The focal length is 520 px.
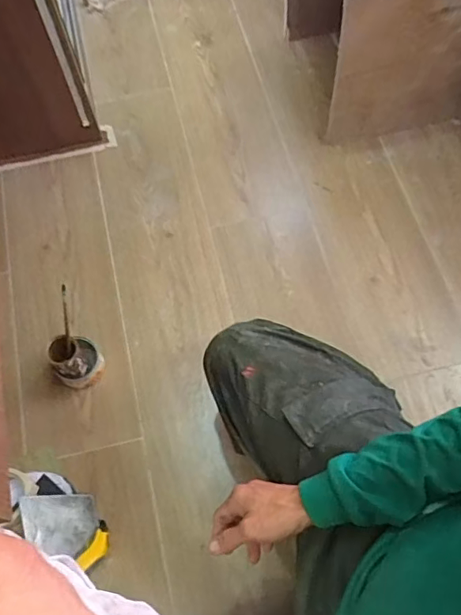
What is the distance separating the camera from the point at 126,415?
2.965 ft

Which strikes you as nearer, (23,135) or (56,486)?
(56,486)

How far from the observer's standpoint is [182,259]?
1.06 meters

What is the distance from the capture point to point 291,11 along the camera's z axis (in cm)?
128.8

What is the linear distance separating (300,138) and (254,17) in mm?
423

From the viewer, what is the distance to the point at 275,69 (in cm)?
133.8

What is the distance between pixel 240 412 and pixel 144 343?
1.164 ft

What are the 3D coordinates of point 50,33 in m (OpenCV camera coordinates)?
(-0.323, -0.478, 1.028)

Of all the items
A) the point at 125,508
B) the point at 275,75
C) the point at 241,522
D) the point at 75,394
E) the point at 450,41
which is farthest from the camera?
the point at 275,75

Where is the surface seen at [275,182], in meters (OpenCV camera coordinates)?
(0.096, -0.251, 1.159)

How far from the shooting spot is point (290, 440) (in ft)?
1.97

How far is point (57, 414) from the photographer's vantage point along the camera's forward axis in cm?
90.9

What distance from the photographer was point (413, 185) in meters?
1.13

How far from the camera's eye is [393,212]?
3.610ft

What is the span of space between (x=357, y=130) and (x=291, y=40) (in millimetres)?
353

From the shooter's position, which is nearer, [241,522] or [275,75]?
[241,522]

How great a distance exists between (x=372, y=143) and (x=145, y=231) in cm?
51.2

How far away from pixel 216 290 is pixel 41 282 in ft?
1.13

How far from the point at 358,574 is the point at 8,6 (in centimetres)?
102.8

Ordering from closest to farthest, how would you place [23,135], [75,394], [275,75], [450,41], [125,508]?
[125,508], [75,394], [450,41], [23,135], [275,75]

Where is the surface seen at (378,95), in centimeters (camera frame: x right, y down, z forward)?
(29.3, -40.4, 110.4)

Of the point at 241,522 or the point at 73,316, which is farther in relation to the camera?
the point at 73,316

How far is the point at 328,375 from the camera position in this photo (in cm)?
64.5
